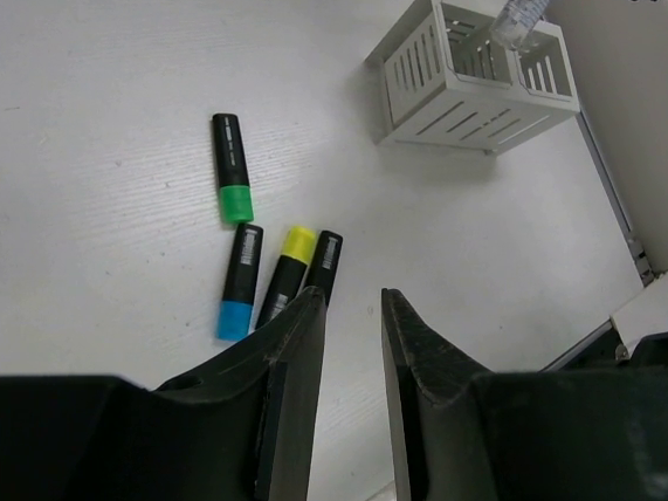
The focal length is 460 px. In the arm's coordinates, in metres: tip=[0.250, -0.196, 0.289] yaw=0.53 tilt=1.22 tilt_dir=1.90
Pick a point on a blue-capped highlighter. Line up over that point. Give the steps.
Blue-capped highlighter: at (238, 303)
Going straight down, the gripper lands at: (207, 346)
Gap right in the picture ≈ 0.020 m
Gap up in the picture ≈ 0.036 m
Picture right, in the arm's axes = (cos(yaw), sin(yaw)) = (cos(0.53), sin(0.53)) = (0.863, 0.506)
Picture up, in the arm's axes = (-sin(yaw), cos(yaw)) = (-0.506, 0.863)
Move = gap right × picture right + gap up × picture up = 0.020 × (0.863, 0.506) + 0.036 × (-0.506, 0.863) = (-0.001, 0.041) m
Goal = tip + move = (0.250, -0.196) + (-0.001, 0.041) = (0.249, -0.155) m
Distance to move = √((-0.001)² + 0.041²) = 0.041 m
Already lined up (within 0.02 m)? 0.041 ≥ 0.02, so no
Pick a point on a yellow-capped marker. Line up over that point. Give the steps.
Yellow-capped marker: at (300, 242)
Going straight down, the gripper lands at: (207, 346)
Gap right in the picture ≈ 0.073 m
Gap up in the picture ≈ 0.097 m
Picture right, in the arm's axes = (cos(yaw), sin(yaw)) = (cos(0.53), sin(0.53)) = (0.863, 0.506)
Picture up, in the arm's axes = (-sin(yaw), cos(yaw)) = (-0.506, 0.863)
Move = gap right × picture right + gap up × picture up = 0.073 × (0.863, 0.506) + 0.097 × (-0.506, 0.863) = (0.014, 0.121) m
Goal = tip + move = (0.250, -0.196) + (0.014, 0.121) = (0.264, -0.075) m
Distance to move = √(0.014² + 0.121²) = 0.122 m
Already lined up (within 0.02 m)? 0.122 ≥ 0.02, so no
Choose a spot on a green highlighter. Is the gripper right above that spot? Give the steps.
Green highlighter: at (234, 193)
Going straight down, the gripper lands at: (207, 346)
Gap right in the picture ≈ 0.008 m
Gap up in the picture ≈ 0.133 m
Picture right, in the arm's axes = (cos(yaw), sin(yaw)) = (cos(0.53), sin(0.53)) = (0.863, 0.506)
Picture up, in the arm's axes = (-sin(yaw), cos(yaw)) = (-0.506, 0.863)
Move = gap right × picture right + gap up × picture up = 0.008 × (0.863, 0.506) + 0.133 × (-0.506, 0.863) = (-0.060, 0.119) m
Goal = tip + move = (0.250, -0.196) + (-0.060, 0.119) = (0.190, -0.077) m
Distance to move = √((-0.060)² + 0.119²) = 0.133 m
Lined up (within 0.02 m)? 0.133 ≥ 0.02, so no
